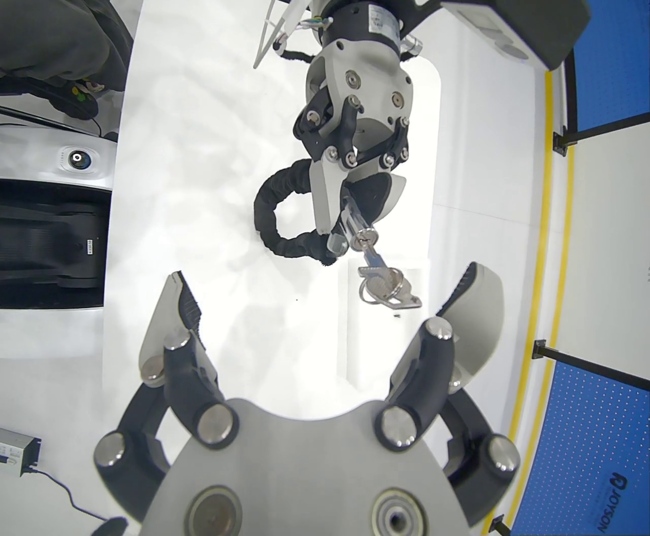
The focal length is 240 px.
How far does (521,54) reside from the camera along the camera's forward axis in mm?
107

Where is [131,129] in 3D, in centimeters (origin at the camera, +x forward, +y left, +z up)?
(35.3, 28.7, 19.9)

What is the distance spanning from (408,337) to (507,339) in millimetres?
1570

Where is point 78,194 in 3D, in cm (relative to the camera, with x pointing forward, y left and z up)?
(56.8, 59.7, 16.2)

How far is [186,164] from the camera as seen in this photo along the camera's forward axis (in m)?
0.38

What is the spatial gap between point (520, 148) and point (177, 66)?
1.99m

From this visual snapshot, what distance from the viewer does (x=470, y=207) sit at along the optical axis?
1368 mm

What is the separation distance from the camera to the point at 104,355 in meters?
0.36

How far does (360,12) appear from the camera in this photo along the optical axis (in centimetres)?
15.2

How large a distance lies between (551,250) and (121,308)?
2.44 m

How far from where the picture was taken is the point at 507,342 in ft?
5.19

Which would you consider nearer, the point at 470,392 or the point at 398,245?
the point at 398,245

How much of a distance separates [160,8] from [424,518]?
613 millimetres

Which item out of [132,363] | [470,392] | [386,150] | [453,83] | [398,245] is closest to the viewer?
[386,150]

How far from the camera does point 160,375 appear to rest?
0.238ft

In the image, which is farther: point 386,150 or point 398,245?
point 398,245

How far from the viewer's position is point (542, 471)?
5.075 ft

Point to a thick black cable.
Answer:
(273, 223)

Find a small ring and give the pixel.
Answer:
(374,295)
